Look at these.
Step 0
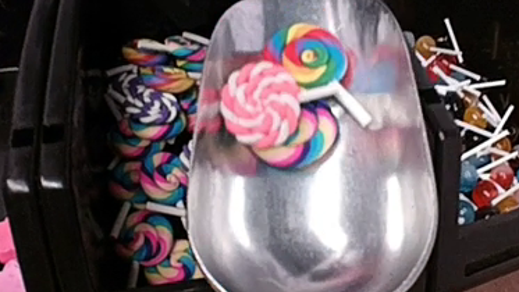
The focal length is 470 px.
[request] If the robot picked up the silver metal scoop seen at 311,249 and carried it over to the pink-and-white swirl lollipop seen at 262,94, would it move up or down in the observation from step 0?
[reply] up
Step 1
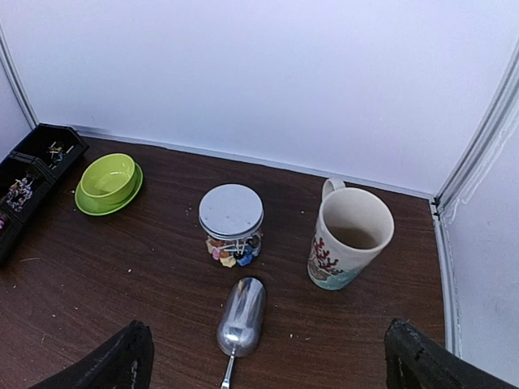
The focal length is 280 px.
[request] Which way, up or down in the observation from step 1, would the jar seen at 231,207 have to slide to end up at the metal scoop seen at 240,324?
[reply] down
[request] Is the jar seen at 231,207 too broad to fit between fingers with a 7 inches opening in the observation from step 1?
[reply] no
